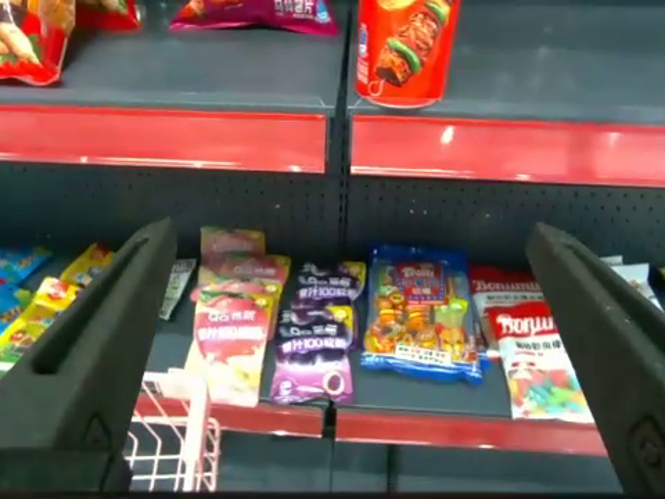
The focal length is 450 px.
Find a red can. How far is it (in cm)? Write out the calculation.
Location: (406, 27)
Opposite edges: (358, 52), (449, 54)
Size in the image = sqrt((449 - 358)^2 + (54 - 52)^2) = 91 px
Physical size ≈ 6.0 cm
Distance = focal length * physical size / size in the image = 450 * 6.0 / 91 = 29.7 cm
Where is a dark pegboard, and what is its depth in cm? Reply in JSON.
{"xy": [658, 226], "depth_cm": 72.1}
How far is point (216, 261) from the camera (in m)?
0.764
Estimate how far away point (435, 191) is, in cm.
69.5
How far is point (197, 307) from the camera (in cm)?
65.7
